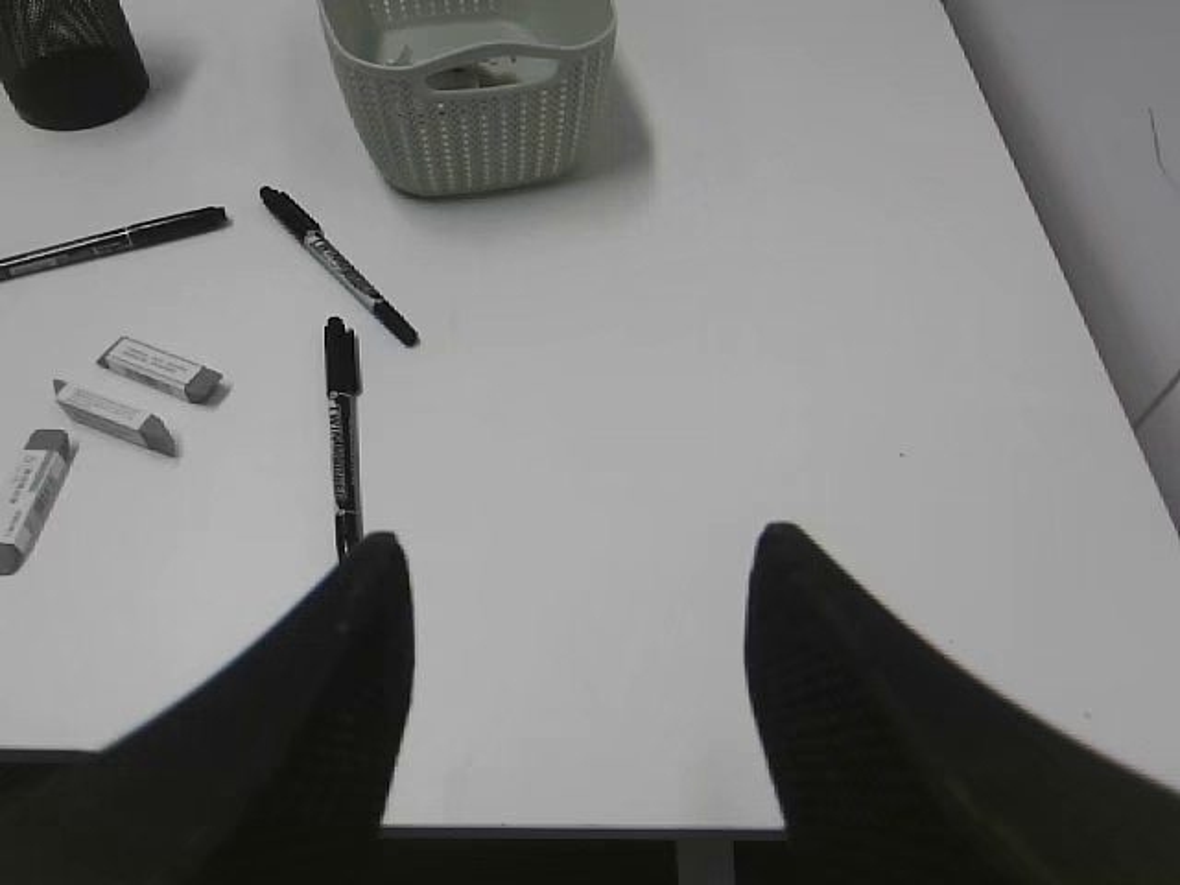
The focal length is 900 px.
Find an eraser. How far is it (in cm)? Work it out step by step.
Pixel: (87, 406)
Endpoints: (58, 397), (174, 440)
Size in the image = sqrt((174 - 58)^2 + (440 - 397)^2) = 124 px
True size: about 5.4 cm
Depth = focal length * true size / size in the image = 900 * 5.4 / 124 = 39.2 cm
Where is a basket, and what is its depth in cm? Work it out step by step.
Pixel: (472, 96)
Endpoints: (345, 98), (601, 98)
Size in the image = 601 - 345 = 256 px
True size: about 13.3 cm
Depth = focal length * true size / size in the image = 900 * 13.3 / 256 = 46.8 cm
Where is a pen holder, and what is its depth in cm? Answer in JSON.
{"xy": [70, 65], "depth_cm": 51.9}
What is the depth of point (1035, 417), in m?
0.436
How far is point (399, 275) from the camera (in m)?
0.479
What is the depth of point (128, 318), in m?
0.455
